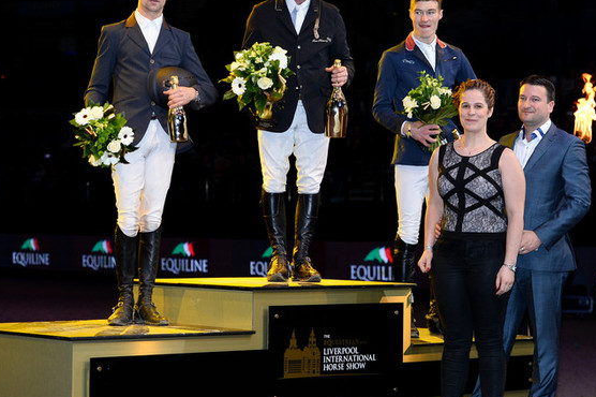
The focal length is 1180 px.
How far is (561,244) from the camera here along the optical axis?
7.38 meters

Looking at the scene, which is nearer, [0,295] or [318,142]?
[318,142]

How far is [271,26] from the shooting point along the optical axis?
8.06 m

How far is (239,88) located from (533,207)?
2021mm

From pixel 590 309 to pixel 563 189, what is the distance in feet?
35.1

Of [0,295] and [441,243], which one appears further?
[0,295]

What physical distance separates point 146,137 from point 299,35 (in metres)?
1.42

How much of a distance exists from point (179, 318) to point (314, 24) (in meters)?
2.22

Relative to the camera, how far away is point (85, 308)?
16.8 meters

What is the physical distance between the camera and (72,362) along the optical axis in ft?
21.5

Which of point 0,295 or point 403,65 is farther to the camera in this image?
point 0,295

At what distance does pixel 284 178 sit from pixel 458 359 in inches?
75.2

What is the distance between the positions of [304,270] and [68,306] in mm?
9871

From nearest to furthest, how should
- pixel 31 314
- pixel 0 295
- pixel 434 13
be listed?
pixel 434 13, pixel 31 314, pixel 0 295

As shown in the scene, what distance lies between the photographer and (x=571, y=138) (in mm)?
7382

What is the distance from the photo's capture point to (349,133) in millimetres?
23121

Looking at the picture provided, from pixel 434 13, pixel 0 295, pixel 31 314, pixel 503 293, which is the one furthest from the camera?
pixel 0 295

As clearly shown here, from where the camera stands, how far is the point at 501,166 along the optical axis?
6.87 m

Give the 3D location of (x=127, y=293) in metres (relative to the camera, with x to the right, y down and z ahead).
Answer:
(-1.06, 0.59, 7.32)

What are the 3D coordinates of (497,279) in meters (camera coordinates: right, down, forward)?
(1.16, 0.47, 6.84)

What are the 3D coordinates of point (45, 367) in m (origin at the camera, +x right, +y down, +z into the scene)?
(-1.44, 0.96, 6.71)

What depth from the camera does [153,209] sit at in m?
7.37

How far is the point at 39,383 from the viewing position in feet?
22.1
